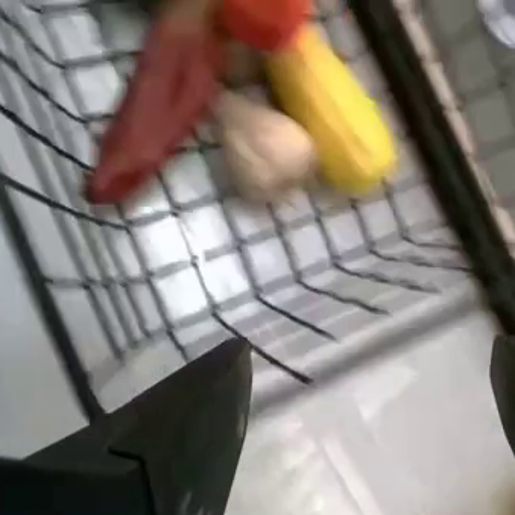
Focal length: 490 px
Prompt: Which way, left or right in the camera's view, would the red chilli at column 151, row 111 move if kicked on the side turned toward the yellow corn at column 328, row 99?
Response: Left.

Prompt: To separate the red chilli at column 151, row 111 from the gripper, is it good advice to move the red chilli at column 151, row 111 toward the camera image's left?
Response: Yes.

